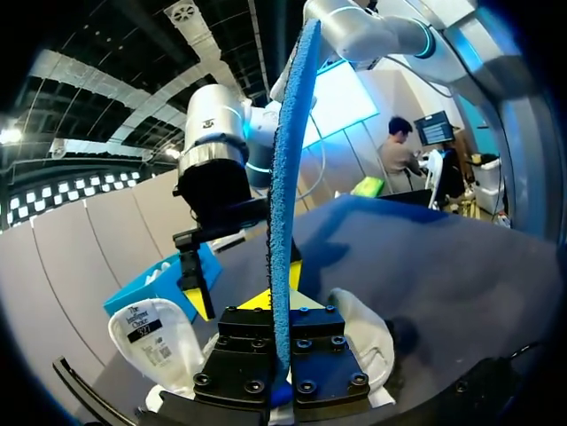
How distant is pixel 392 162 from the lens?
145.9 cm

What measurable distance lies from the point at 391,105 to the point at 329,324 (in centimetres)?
265.9

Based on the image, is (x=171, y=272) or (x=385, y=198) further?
(x=385, y=198)

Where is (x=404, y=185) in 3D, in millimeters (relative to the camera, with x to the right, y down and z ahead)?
(1172, -308, 1501)

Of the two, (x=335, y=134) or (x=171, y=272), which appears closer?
(x=171, y=272)

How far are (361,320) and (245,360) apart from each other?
2.66 inches

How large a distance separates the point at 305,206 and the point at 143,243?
2.115 meters

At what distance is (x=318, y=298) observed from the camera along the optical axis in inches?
11.35

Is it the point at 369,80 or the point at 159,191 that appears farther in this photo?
the point at 159,191

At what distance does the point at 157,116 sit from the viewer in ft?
13.952

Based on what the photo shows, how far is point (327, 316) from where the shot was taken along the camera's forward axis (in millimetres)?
77

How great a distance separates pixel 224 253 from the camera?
3.052 feet

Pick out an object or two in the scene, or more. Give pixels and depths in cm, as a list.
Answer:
- thin foam insole (289, 177): 5.8 cm

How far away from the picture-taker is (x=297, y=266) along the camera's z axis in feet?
0.589

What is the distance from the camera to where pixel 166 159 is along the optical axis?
651.0 centimetres

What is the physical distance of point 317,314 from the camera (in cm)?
7.9

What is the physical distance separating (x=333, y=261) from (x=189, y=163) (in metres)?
0.338

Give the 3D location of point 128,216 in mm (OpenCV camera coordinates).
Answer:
(-1921, -15, 1760)
